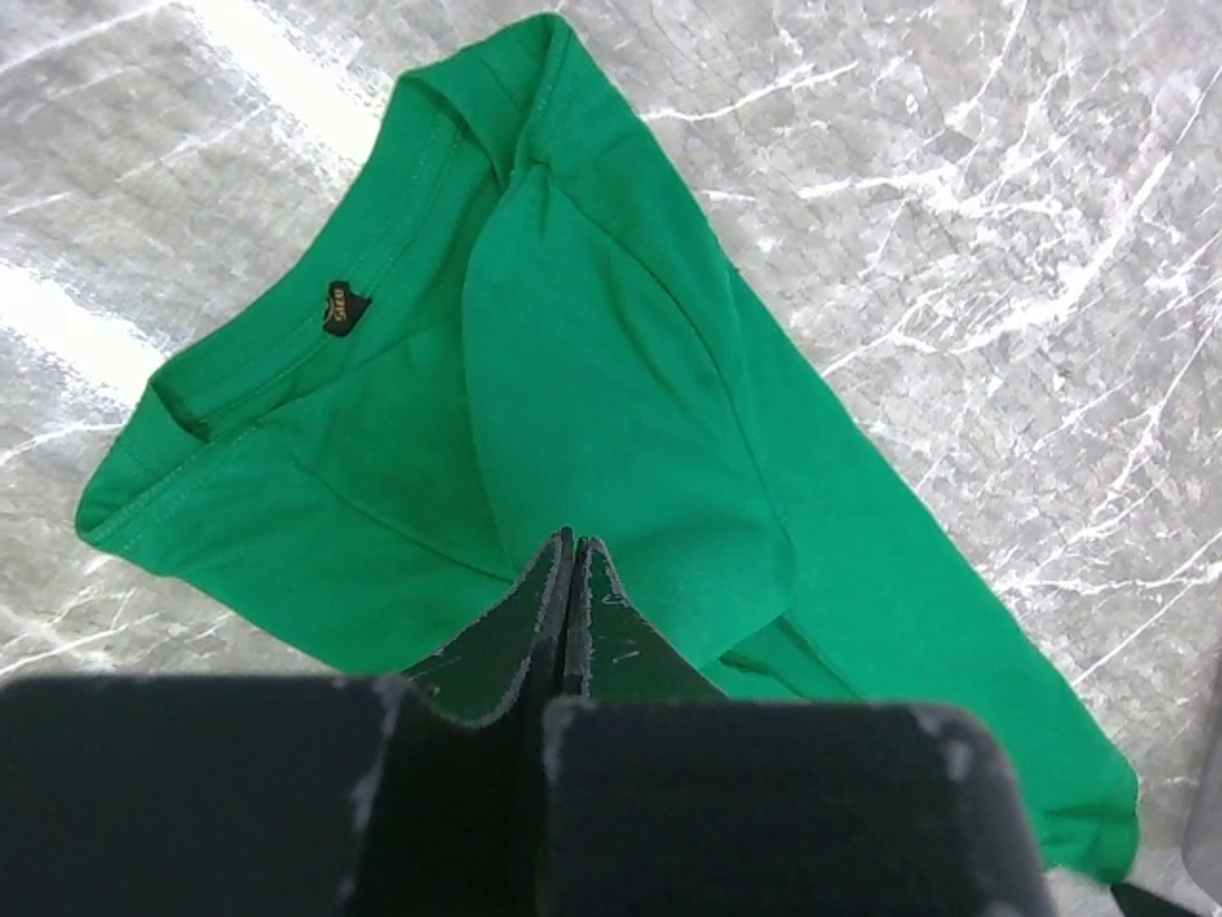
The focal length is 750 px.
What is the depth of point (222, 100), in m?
0.236
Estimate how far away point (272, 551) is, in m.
0.268
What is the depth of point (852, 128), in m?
0.318
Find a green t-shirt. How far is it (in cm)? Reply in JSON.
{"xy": [350, 463], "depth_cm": 27.2}
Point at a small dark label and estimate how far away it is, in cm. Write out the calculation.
Pixel: (346, 306)
Endpoints: (325, 330), (351, 292)
Span in the image = √((351 − 325)² + (330 − 292)²) = 46 px
Actual span ≈ 1.6 cm
Depth = focal length × actual span / span in the image = 750 × 1.6 / 46 = 26.1 cm
